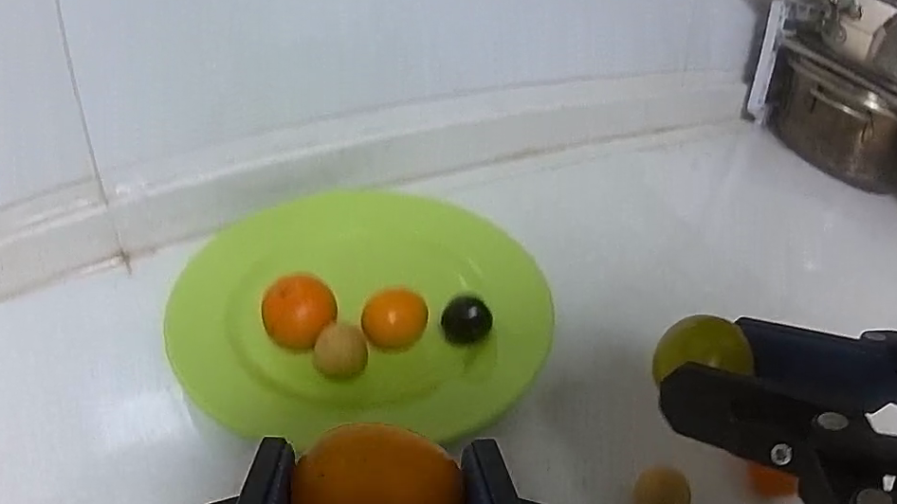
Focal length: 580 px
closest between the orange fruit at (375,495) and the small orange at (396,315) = orange fruit
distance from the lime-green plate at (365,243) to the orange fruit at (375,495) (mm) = 296
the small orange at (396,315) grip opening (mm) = 35
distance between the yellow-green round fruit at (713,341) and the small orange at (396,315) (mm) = 188
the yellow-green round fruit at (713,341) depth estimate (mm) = 132
